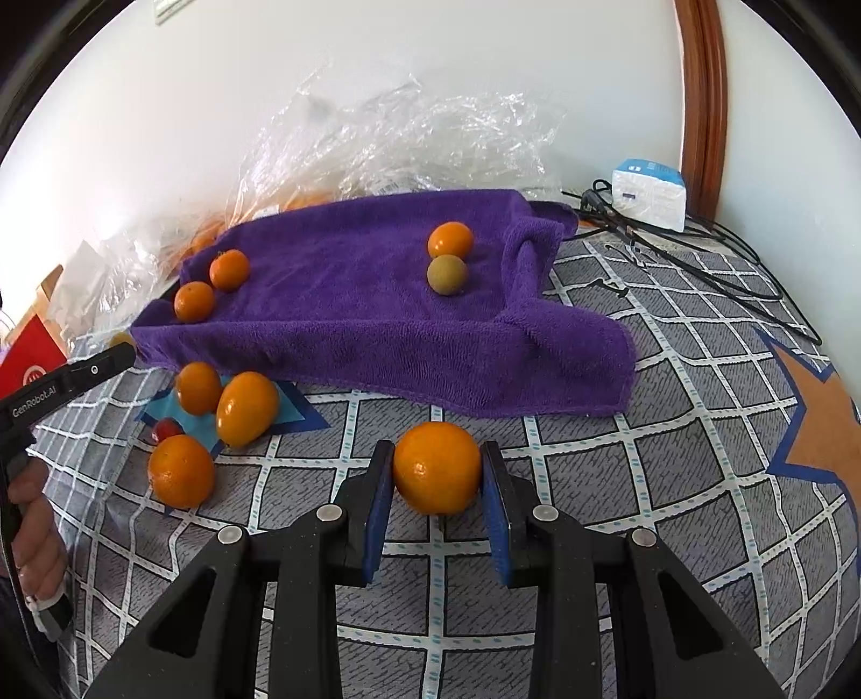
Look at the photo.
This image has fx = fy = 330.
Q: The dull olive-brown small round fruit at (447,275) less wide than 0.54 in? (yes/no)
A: no
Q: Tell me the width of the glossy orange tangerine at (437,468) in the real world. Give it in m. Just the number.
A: 0.028
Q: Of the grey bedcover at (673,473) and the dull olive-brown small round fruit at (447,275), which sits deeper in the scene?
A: dull olive-brown small round fruit
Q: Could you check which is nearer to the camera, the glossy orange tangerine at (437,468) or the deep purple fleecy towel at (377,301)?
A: glossy orange tangerine
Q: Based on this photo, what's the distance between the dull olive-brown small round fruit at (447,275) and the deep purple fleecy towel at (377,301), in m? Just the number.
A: 0.051
